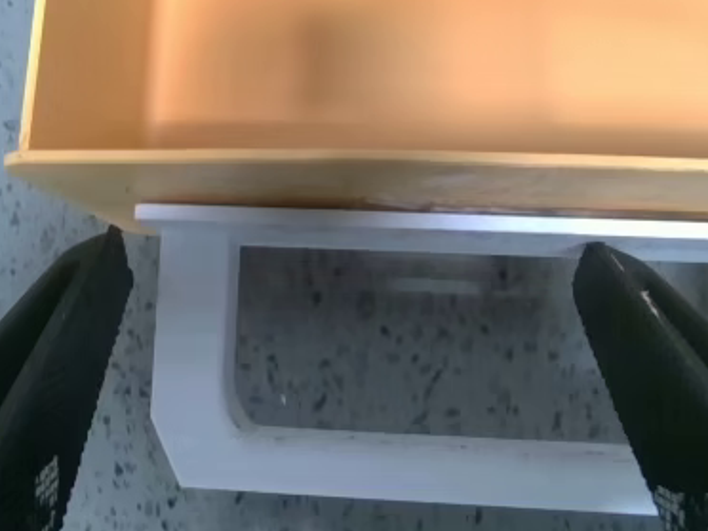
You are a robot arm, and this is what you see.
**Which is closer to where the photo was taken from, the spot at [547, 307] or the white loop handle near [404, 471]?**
The white loop handle near [404, 471].

